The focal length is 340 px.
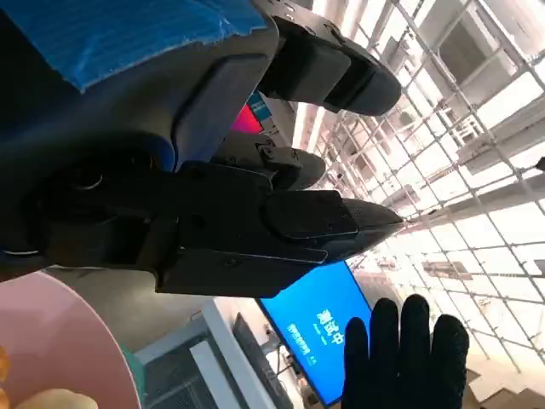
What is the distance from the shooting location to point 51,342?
0.953ft

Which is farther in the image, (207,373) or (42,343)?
(207,373)

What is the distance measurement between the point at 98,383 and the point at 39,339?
6.5cm

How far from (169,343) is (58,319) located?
3.138ft

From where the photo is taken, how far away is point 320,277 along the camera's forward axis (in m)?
1.14

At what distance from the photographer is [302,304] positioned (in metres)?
1.14

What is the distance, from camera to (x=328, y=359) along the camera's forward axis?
1189 millimetres

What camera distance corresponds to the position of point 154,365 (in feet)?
3.77

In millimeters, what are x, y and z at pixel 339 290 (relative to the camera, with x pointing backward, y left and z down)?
(-1171, -238, 296)

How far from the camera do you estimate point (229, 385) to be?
1.01 meters

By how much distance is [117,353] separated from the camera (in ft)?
1.01

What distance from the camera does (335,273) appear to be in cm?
115.8

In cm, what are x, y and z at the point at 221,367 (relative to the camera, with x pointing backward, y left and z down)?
(-101.5, 15.1, 49.1)

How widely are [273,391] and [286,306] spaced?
27.8cm

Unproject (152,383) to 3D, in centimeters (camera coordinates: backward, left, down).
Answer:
(-113.9, 40.8, 60.9)

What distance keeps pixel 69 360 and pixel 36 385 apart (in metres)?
0.03

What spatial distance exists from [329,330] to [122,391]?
38.58 inches

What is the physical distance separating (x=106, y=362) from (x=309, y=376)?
3.382 feet

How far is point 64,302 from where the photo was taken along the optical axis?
283 mm
